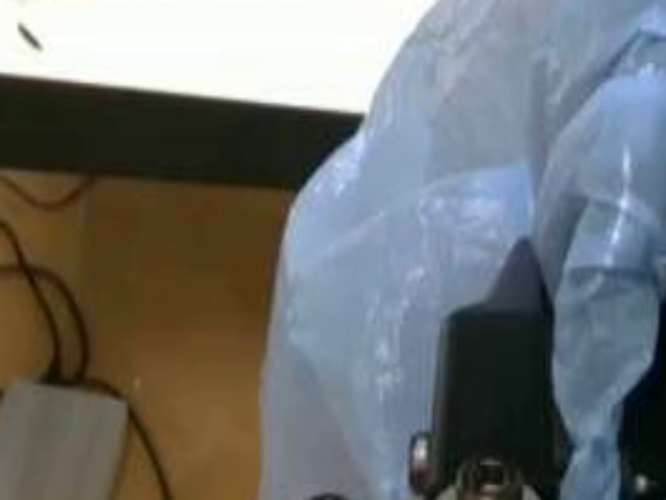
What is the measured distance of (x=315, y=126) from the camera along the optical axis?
0.257 m

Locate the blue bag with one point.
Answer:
(581, 430)

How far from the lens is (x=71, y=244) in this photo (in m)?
1.206

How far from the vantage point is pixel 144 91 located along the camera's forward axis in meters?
0.252

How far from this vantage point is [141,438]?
41.99 inches

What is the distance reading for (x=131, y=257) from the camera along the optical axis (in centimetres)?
120.9

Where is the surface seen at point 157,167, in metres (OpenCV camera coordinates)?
(-0.054, -0.020, 0.276)

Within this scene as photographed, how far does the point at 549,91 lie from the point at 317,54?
13.2 centimetres

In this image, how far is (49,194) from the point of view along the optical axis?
1.228 m

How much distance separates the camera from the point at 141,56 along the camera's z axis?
0.815 ft

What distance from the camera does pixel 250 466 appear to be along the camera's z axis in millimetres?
1063

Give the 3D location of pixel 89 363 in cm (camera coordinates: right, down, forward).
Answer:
(-30.2, 10.9, 111.2)
